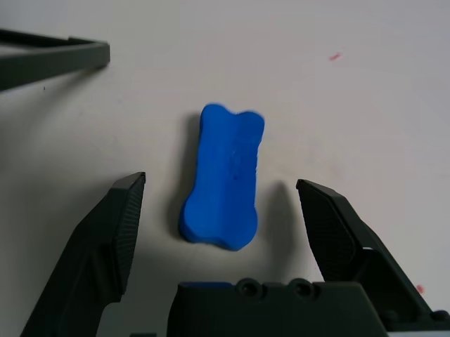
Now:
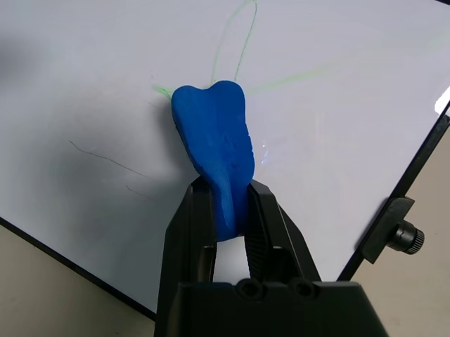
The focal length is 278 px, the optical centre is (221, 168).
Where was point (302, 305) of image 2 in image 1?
on the gripper
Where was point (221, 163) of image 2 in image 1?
moved
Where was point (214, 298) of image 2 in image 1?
on the gripper
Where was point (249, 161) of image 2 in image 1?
moved
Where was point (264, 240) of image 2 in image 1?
on the gripper
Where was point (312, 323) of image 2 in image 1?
on the gripper
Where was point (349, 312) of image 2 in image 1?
on the gripper
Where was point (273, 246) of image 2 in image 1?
on the gripper
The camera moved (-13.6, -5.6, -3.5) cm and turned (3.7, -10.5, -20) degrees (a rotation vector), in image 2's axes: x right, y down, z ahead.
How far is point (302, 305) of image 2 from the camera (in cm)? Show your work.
Match in image 1: it moves with the camera, so can't triangulate
Estimated depth ≈ 6.4 cm
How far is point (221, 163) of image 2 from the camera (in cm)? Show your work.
Match in image 1: it moved, so can't triangulate
Estimated depth ≈ 12.3 cm
